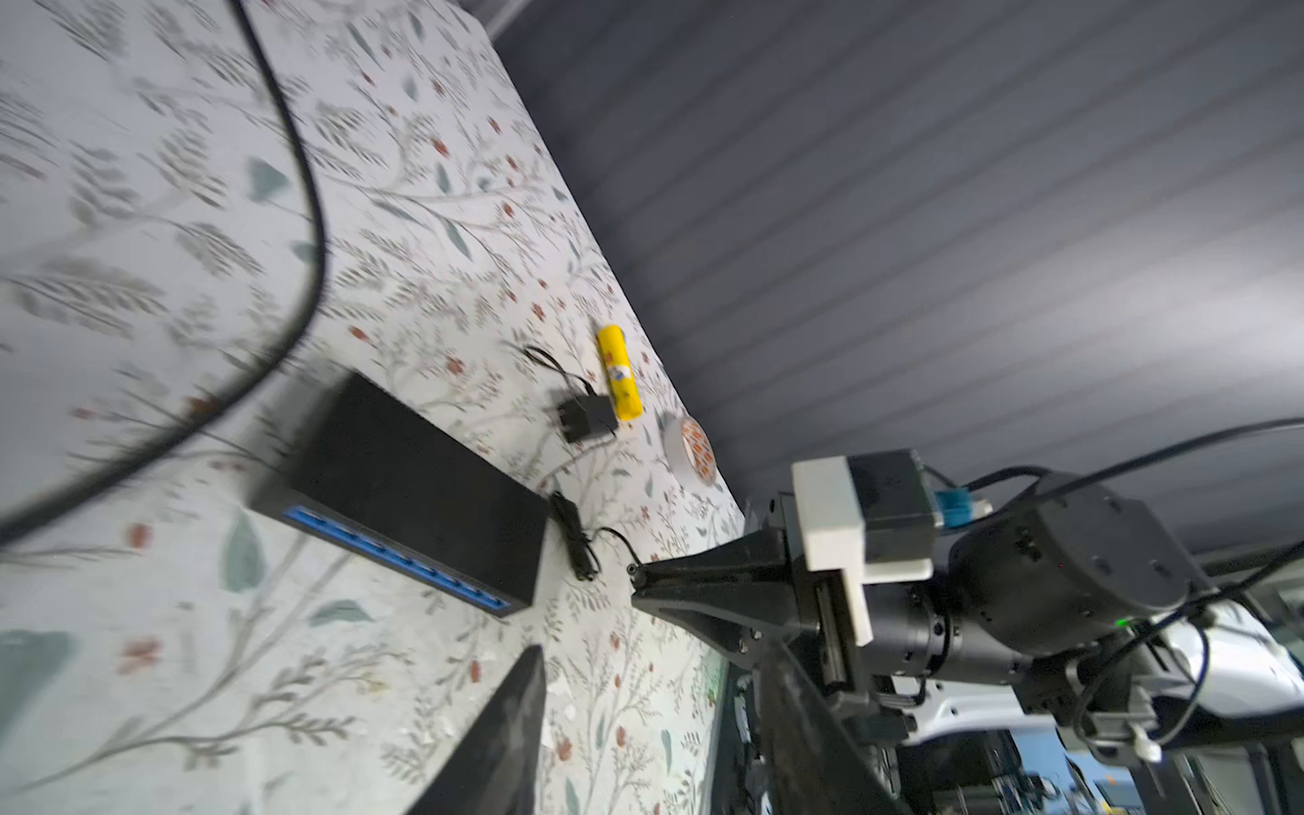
To spot the ribbed black box at (x=382, y=485) near the end of an edge-to-edge sweep of the photo, should the sweep begin at the left or right edge?
A. left B. right
B
With the camera turning rightward, would whatever is at the centre of the current view leave the shot earlier or later than the ribbed black box at (x=382, y=485)?
A. later B. earlier
A
